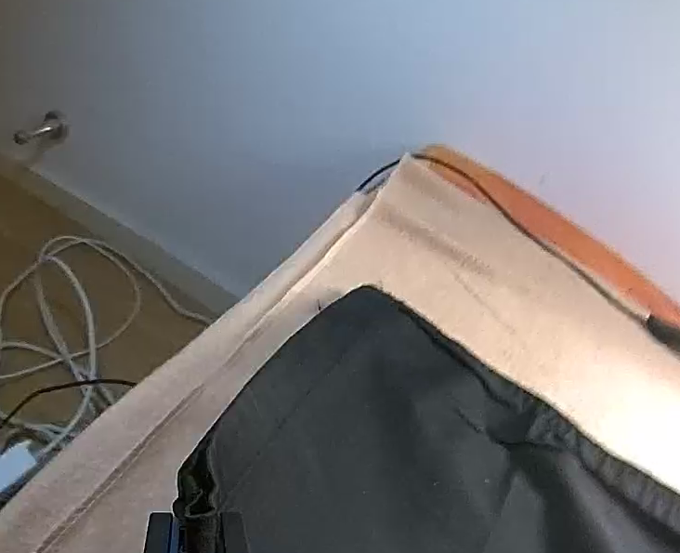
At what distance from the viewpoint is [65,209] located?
2.390 feet

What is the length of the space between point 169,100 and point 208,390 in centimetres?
49.6

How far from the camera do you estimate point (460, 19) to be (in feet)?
1.52

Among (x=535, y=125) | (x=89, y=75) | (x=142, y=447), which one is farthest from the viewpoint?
(x=89, y=75)

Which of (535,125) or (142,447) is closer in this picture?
(142,447)

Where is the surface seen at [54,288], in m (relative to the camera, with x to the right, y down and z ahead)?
(-0.342, 0.007, 0.627)

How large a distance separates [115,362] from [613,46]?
1.944ft

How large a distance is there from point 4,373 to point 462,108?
20.80 inches

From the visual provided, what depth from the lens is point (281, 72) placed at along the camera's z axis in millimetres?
545

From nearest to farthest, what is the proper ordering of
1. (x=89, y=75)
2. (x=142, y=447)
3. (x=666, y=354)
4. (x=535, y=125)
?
(x=142, y=447)
(x=666, y=354)
(x=535, y=125)
(x=89, y=75)

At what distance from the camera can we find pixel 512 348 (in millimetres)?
292

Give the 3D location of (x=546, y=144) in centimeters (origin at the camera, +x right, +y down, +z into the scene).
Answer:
(19.0, -12.3, 48.5)

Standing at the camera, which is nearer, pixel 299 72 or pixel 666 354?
pixel 666 354

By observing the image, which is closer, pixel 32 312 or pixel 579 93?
pixel 579 93

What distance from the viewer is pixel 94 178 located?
0.70 m

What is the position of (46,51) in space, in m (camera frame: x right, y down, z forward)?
(-0.355, -0.311, 0.631)

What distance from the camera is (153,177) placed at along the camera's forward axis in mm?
661

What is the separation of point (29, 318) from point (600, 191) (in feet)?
2.02

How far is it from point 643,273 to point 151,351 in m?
0.53

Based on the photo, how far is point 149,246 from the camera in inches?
27.53

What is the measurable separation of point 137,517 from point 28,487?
0.116ft

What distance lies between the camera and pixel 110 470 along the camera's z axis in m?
0.15

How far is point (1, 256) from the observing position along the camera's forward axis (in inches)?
24.99
